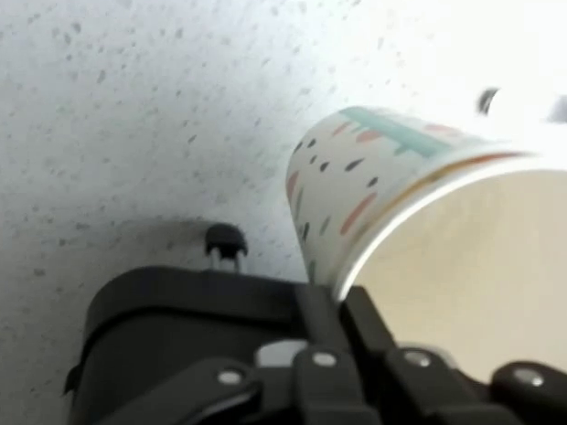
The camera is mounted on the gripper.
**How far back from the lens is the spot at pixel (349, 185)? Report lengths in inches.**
7 inches

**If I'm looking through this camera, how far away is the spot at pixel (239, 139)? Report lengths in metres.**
0.31 metres

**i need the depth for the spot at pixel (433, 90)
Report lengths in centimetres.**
31 centimetres

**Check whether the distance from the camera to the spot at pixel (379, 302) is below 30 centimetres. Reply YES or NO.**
YES

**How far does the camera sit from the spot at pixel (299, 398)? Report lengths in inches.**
4 inches

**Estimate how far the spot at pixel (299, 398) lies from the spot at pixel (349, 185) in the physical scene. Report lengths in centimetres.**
9 centimetres

